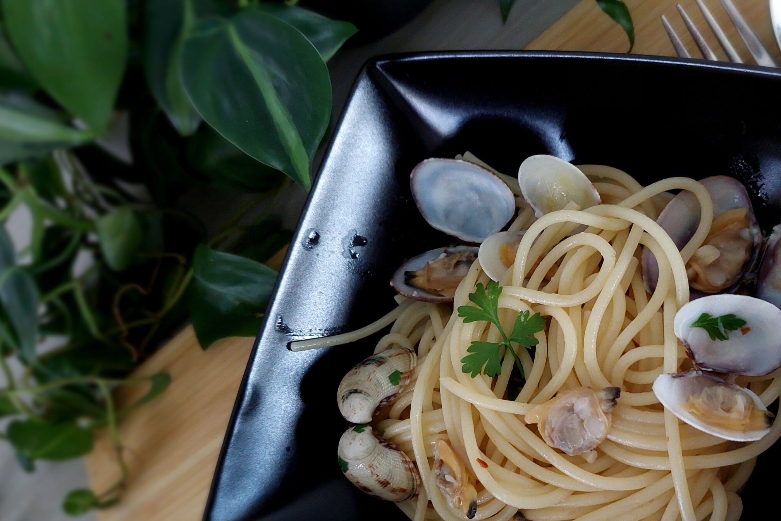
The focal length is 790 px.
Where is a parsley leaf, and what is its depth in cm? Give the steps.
Position in the image: (491, 314)
Edge pixels: (496, 282), (497, 374)
Span in the image = sqrt((497 - 496)^2 + (374 - 282)^2) = 92 px
Real span: about 2.5 cm
Distance = focal length * real span / span in the image = 790 * 2.5 / 92 = 21.5 cm
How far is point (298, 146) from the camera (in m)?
0.19
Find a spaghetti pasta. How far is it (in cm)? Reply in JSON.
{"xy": [594, 346], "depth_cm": 21.3}
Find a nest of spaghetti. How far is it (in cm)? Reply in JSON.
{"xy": [581, 375], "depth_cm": 21.7}
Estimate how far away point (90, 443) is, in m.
0.29
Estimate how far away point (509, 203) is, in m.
0.23
